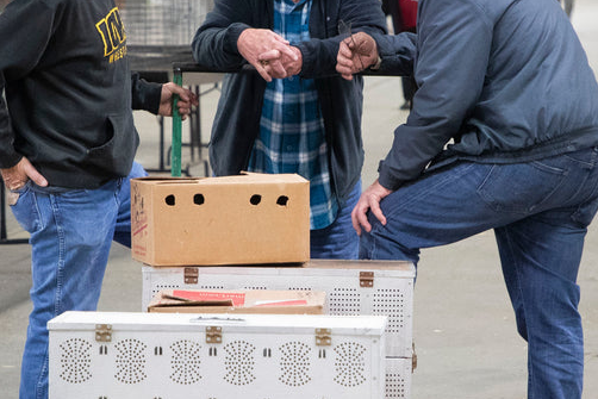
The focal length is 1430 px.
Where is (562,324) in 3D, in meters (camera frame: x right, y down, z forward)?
(0.71, 0.33, 3.80)

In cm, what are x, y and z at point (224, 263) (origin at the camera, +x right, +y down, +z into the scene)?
(-18, 16, 353)

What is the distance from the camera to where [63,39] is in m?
3.72

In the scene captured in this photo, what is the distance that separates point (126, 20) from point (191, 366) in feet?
26.8

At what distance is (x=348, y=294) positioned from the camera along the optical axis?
140 inches

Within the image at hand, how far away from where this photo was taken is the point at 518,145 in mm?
3541

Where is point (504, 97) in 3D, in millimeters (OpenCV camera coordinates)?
(513, -256, 3560)

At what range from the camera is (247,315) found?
311cm

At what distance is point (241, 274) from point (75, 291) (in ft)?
1.79

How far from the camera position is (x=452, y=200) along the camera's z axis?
361cm

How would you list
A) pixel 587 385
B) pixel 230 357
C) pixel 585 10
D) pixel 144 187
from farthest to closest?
pixel 585 10 > pixel 587 385 > pixel 144 187 > pixel 230 357

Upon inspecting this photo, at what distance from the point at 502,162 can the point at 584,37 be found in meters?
19.8

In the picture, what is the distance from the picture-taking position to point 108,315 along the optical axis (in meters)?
3.09

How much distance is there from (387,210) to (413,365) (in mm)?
419

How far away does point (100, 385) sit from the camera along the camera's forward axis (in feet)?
9.94

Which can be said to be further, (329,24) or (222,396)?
(329,24)

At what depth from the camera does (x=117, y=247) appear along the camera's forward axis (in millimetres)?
8369

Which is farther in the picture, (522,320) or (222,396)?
(522,320)

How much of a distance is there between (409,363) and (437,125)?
0.63 m

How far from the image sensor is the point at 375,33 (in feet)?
13.2

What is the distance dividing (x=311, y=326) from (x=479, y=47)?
945 millimetres

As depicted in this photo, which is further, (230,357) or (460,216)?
(460,216)

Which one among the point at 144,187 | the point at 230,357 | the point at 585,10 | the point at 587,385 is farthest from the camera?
the point at 585,10
